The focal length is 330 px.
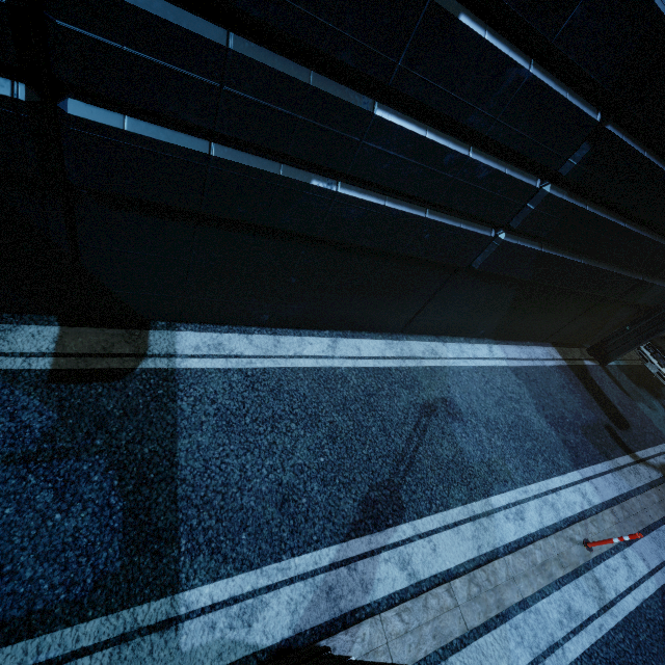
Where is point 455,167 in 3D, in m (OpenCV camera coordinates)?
(1.60, -2.14, 4.33)

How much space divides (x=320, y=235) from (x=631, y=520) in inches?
353

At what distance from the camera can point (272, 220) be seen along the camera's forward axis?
13.9 ft

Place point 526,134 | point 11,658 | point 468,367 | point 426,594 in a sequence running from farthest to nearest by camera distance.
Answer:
point 468,367
point 426,594
point 526,134
point 11,658

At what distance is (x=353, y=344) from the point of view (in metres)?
7.04

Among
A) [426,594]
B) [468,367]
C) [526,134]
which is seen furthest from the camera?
[468,367]

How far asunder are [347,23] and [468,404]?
269 inches

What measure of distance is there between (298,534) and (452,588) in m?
2.40

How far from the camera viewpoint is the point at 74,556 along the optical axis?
11.1 ft

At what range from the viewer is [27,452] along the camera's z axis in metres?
3.72

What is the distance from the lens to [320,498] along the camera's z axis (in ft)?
15.6

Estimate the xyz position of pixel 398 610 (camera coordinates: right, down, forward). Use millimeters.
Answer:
(847, 3569, 4270)

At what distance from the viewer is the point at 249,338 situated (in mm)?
5996

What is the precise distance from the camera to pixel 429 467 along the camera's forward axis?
5.89 m

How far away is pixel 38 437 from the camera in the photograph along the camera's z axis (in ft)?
12.6

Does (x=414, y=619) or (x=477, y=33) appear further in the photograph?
(x=414, y=619)

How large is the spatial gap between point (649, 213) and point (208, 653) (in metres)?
9.59

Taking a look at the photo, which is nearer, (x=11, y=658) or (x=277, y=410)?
(x=11, y=658)

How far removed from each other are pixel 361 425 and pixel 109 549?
3.73 m

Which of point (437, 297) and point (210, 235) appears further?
point (437, 297)

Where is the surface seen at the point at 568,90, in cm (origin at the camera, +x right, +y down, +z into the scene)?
(282, -289, 397)

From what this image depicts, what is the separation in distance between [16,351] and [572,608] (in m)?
9.03

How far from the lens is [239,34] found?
2844 mm
